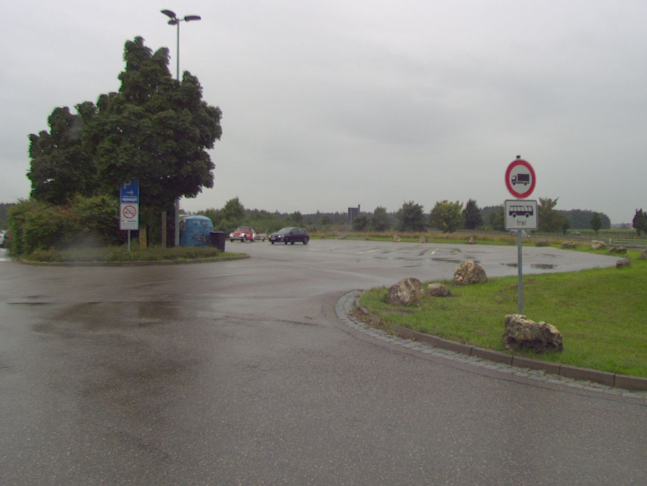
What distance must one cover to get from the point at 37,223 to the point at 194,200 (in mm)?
6233

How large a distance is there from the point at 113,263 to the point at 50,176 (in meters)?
11.4

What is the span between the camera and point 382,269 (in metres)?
17.5

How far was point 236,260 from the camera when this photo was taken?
21.5 meters

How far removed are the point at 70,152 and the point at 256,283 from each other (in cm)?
1877

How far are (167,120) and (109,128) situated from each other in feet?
7.35

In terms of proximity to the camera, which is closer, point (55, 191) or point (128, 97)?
point (128, 97)

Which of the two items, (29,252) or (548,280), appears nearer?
(548,280)

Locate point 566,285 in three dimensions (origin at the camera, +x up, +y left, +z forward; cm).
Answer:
(-87, -511, 1163)

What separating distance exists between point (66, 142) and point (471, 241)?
36.6 m

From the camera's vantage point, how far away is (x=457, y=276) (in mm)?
12768

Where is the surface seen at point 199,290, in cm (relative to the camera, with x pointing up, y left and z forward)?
(-100, 270, 1235)

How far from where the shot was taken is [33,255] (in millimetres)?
20964

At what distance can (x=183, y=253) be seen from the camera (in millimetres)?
20294

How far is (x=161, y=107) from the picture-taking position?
19863 millimetres

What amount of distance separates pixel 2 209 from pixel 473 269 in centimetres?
2291

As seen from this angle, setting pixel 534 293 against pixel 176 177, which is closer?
pixel 534 293

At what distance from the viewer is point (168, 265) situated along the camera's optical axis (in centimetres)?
1914

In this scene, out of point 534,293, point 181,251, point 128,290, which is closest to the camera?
point 534,293

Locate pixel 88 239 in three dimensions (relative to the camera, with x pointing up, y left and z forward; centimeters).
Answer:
(16, 969, 2333)

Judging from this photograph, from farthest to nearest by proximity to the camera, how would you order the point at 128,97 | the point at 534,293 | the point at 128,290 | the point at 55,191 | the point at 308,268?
the point at 55,191, the point at 128,97, the point at 308,268, the point at 128,290, the point at 534,293

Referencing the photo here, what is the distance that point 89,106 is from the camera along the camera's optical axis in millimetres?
19992

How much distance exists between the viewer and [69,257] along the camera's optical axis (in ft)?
64.5
